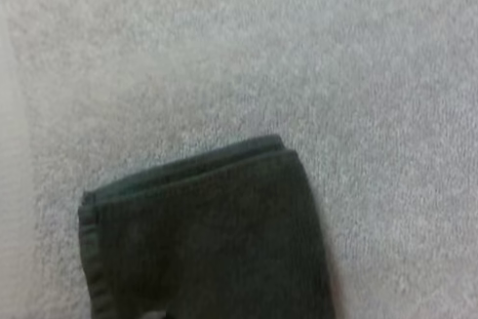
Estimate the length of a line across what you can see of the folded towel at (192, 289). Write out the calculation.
Actual size ≈ 13.7 cm
Opposite edges: (91, 309), (328, 263)
Size in pixels = √((328 − 91)² + (309 − 263)²) = 241 px
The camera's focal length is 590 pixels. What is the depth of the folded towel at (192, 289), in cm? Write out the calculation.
Depth = focal length × actual size / size in pixels = 590 × 13.7 / 241 = 33.5 cm
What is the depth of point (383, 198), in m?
0.352
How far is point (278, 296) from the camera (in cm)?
33.1
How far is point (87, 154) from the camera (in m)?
0.387
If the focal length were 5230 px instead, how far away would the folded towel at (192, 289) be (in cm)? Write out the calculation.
Depth = focal length × actual size / size in pixels = 5230 × 13.7 / 241 = 297.3 cm
